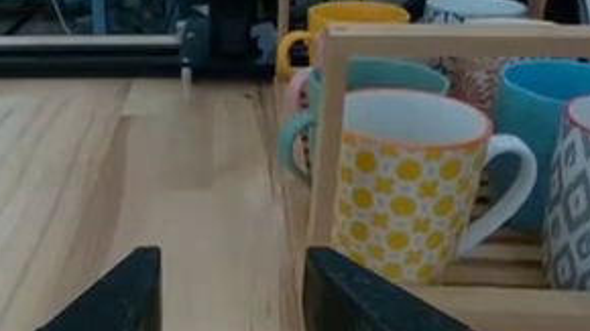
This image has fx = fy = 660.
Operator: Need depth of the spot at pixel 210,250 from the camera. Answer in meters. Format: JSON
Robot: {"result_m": 0.434}
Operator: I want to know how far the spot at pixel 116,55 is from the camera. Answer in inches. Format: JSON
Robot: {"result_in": 30.1}
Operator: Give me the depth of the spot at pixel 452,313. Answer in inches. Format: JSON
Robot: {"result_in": 13.9}
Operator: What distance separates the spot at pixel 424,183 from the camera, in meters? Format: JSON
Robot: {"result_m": 0.334}
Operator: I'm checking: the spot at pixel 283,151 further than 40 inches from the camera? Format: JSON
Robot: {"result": false}
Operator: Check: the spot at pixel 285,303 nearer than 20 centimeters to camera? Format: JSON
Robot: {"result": false}
